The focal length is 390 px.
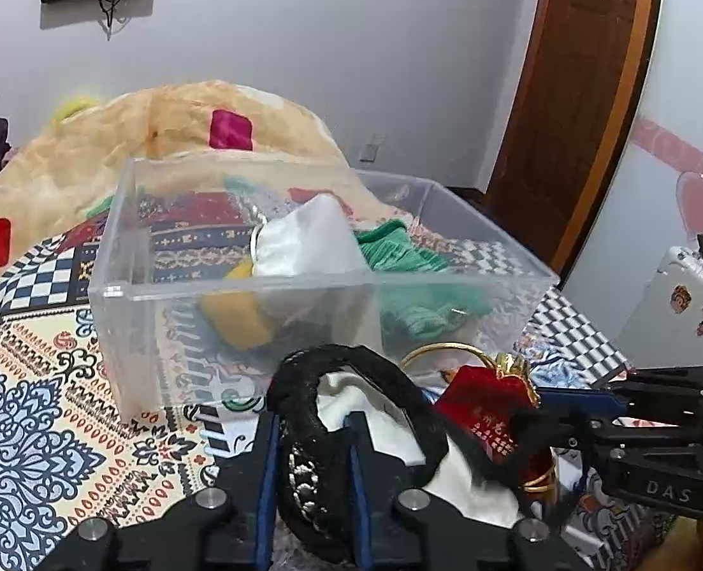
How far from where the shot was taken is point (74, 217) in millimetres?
462

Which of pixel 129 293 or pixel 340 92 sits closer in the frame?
pixel 129 293

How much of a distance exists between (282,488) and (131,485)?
3.33 inches

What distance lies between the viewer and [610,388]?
0.592 feet

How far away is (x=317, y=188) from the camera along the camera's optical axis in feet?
1.018

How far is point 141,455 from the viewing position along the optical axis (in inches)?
5.61

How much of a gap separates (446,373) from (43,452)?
0.230 metres

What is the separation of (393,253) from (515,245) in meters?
0.089

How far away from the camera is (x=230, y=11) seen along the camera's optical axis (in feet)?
3.767

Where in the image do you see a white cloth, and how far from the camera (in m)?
[307,246], 0.182 m

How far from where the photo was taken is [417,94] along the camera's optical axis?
1.765 metres

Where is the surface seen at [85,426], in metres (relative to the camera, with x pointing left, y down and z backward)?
(0.124, 0.064, -0.144)

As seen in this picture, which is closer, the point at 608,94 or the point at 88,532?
the point at 88,532

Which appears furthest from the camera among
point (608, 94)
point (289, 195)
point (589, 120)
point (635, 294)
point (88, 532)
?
point (589, 120)

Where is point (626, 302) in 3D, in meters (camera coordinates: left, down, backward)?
(-0.923, 0.029, -1.074)

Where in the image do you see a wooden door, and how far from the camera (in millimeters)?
(581, 73), 1528 millimeters

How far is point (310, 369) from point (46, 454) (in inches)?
5.12

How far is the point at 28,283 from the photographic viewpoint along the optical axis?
209mm

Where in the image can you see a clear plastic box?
[122,322]

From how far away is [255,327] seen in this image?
15.5 centimetres
